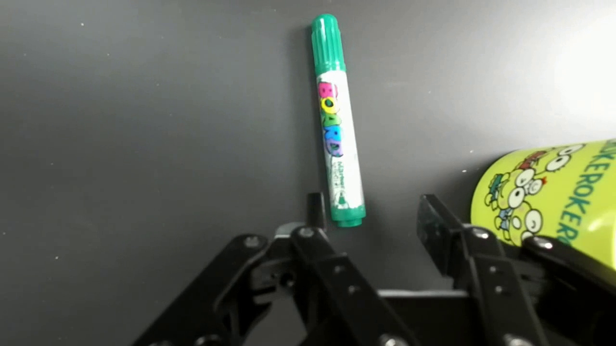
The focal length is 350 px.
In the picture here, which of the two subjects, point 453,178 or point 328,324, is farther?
point 453,178

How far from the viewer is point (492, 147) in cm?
22.1

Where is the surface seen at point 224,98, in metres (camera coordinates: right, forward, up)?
(-0.049, 0.205, 0.045)

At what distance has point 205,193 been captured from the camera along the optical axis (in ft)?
0.67

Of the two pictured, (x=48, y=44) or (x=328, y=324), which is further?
(x=48, y=44)

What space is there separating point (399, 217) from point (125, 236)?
0.524ft

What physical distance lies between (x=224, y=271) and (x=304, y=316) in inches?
1.20

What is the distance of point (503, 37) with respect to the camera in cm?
22.2

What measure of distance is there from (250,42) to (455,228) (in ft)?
0.50

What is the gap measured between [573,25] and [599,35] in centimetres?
1.9

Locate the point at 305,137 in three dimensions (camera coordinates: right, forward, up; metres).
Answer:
(-0.002, 0.210, 0.022)

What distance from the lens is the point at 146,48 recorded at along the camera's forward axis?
0.20 metres

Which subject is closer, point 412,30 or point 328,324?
point 328,324

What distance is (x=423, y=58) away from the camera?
0.22 metres

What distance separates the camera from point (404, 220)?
215 millimetres

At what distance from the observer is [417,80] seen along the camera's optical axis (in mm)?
216

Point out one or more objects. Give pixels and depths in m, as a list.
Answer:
- marker (339, 125): 0.194 m
- ribbed green cap (327, 43): 0.196 m

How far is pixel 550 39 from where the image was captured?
8.86 inches
